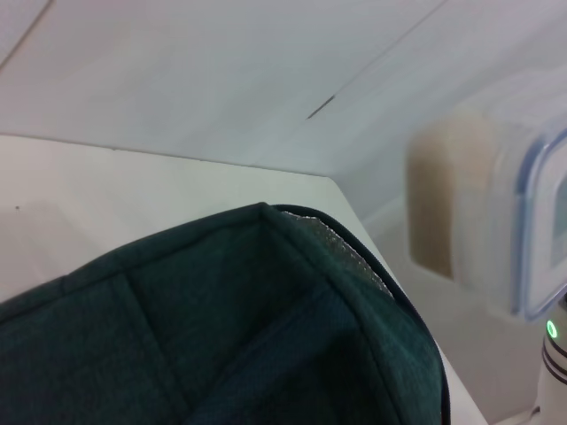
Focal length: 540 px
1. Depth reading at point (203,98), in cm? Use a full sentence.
The range from the camera to point (203,98) is 50.7 centimetres.
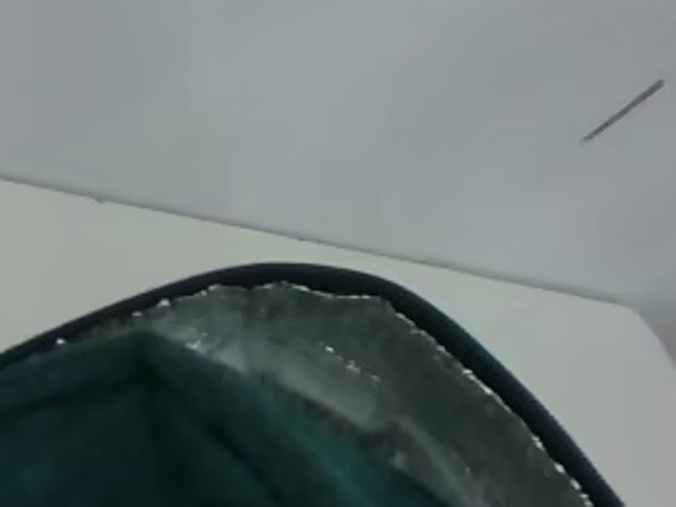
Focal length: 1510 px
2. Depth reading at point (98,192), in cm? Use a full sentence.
The range from the camera to point (98,192) is 57.7 centimetres.
